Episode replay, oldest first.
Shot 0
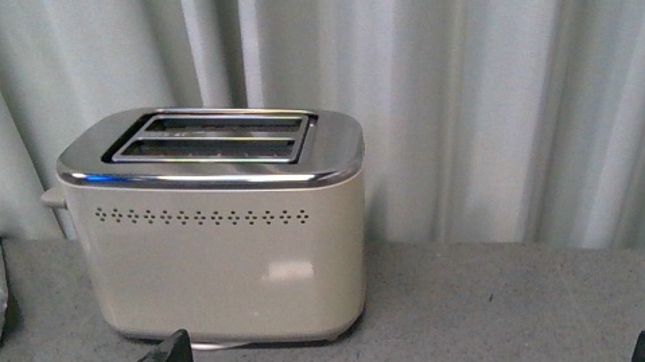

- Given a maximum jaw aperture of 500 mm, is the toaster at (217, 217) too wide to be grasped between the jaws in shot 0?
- no
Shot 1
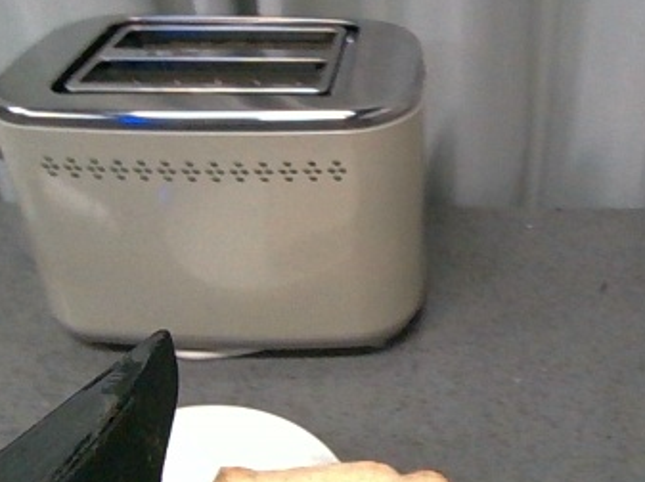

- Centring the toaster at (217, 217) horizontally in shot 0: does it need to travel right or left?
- right
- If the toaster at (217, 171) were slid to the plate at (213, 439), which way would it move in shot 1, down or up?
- down
